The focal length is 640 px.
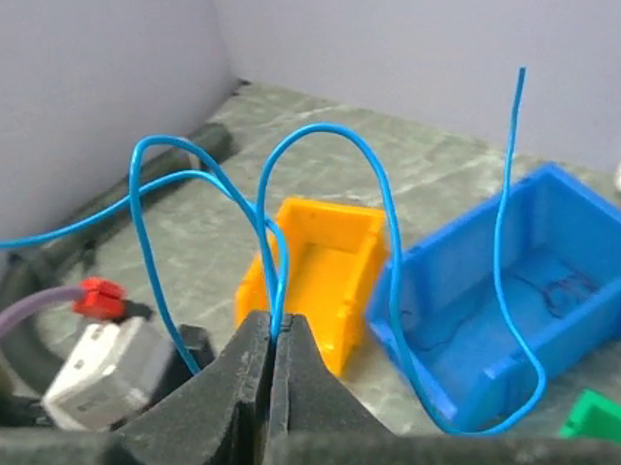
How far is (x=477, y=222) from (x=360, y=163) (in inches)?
10.56

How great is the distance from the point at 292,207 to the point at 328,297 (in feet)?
0.36

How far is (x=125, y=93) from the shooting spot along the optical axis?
90.3 centimetres

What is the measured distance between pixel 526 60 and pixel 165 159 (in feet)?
1.58

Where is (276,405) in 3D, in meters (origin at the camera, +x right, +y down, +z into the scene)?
(-0.005, 0.024, 0.087)

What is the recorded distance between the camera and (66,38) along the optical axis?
80.1 cm

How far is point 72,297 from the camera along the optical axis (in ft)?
0.97

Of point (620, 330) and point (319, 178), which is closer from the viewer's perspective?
point (620, 330)

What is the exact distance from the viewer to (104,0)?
827mm

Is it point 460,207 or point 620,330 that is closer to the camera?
point 620,330

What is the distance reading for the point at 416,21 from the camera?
2.564 ft

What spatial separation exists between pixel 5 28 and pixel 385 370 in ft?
1.90

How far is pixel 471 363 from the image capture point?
63.8 centimetres

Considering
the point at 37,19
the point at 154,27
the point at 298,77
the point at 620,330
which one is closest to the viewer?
the point at 620,330

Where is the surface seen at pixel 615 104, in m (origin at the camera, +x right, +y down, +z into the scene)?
(0.335, -0.140, 0.704)

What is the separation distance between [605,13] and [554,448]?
27.94 inches

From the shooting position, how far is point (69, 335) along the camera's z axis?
0.77m

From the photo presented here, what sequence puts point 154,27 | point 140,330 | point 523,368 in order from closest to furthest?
point 140,330 → point 523,368 → point 154,27

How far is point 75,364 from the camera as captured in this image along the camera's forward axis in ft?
0.94

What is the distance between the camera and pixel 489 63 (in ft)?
2.50

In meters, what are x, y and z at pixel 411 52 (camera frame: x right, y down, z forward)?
(0.129, -0.230, 0.819)

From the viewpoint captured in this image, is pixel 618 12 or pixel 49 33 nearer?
pixel 618 12

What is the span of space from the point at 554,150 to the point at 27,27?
2.151 feet
